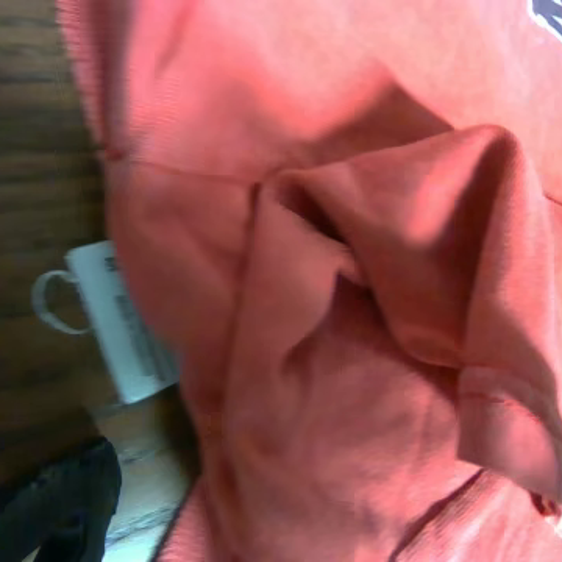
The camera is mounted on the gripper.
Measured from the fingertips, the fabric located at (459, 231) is 2.1 inches away.
